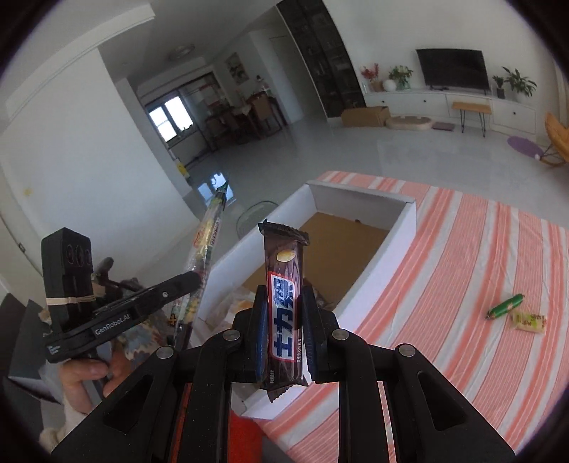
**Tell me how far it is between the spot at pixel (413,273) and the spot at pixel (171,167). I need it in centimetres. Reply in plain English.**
Close to 332.1 cm.

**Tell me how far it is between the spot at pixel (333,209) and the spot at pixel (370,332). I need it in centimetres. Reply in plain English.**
Close to 36.9 cm.

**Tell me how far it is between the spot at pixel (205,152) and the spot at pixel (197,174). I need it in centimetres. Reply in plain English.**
Close to 138.4 cm.

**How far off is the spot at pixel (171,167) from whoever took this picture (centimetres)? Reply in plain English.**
Somewhere near 286.7 cm.

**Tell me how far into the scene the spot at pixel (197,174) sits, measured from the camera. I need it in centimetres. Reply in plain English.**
378.1 cm or so.

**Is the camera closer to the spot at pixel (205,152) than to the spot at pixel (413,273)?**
Nope.

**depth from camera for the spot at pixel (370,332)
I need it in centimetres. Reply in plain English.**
Estimated at 33.7 cm.

